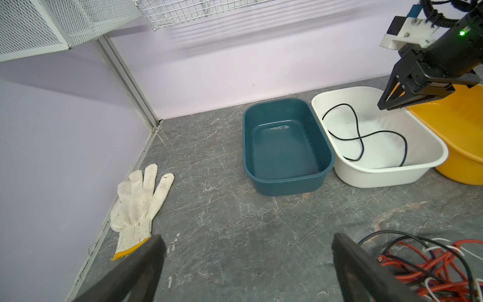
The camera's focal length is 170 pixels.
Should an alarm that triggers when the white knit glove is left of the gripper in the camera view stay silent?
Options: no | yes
no
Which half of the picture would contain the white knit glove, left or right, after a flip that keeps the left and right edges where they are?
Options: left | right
left
